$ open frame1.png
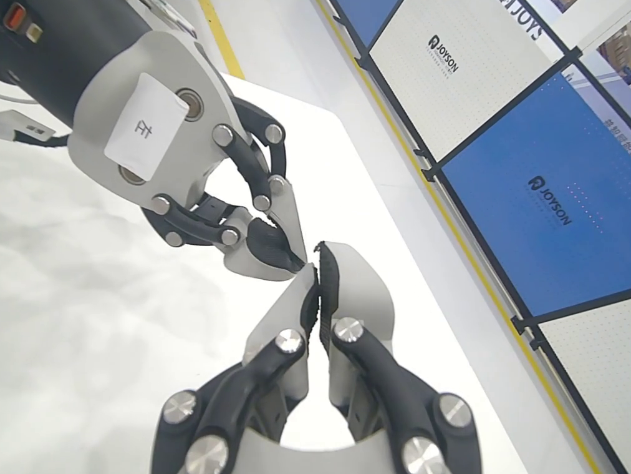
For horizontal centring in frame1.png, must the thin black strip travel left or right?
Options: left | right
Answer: left
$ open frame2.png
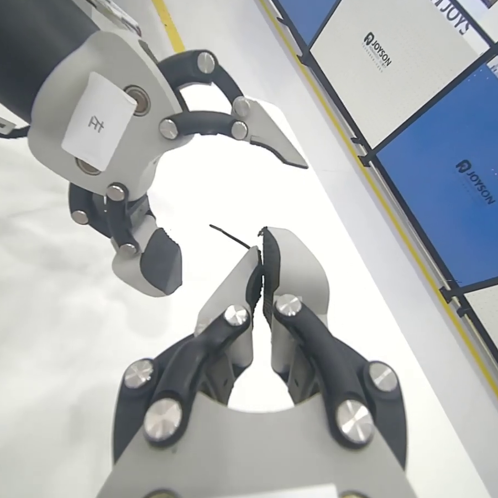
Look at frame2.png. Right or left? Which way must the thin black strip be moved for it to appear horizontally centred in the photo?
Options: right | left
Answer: left
